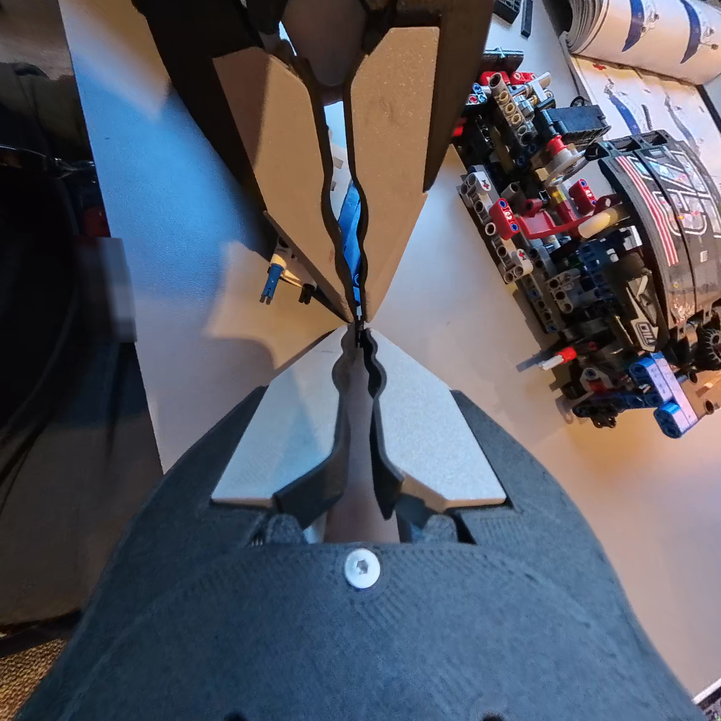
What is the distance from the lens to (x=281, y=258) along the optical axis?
0.141 m

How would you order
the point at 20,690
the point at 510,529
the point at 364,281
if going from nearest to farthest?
the point at 510,529 → the point at 364,281 → the point at 20,690

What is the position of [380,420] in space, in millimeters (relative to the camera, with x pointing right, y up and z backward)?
(6, -17, -85)

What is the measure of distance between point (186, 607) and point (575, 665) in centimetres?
5.5

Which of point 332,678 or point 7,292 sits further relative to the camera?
point 7,292

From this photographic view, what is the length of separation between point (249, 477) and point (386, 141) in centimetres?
10.5

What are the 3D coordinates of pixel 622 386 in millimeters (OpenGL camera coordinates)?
(146, -14, -169)

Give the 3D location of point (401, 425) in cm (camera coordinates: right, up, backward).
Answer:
(1.1, -1.8, -8.3)

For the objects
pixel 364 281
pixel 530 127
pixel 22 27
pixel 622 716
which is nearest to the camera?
pixel 622 716

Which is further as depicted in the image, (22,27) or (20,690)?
(22,27)

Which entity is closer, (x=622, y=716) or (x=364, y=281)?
(x=622, y=716)

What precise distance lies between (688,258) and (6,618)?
0.414 metres

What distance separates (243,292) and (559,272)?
19.1 cm

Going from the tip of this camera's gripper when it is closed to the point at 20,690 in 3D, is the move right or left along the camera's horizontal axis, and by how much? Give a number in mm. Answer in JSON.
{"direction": "left", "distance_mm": 595}

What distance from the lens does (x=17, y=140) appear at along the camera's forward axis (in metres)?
0.187

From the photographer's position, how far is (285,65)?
0.085 metres

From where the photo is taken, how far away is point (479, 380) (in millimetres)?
172

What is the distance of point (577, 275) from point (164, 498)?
0.216 meters

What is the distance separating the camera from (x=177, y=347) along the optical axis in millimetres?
131

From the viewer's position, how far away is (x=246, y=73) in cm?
8.5

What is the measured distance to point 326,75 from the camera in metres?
0.107

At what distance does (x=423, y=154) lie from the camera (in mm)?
98

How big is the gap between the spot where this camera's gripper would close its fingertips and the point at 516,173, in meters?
0.147

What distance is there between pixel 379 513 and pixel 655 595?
0.175 m

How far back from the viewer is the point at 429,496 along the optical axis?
0.065 metres

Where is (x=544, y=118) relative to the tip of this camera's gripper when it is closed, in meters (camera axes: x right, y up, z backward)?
(0.097, 0.113, -0.006)

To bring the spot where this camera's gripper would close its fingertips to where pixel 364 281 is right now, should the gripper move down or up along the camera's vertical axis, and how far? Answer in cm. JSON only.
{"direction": "up", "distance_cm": 1.9}
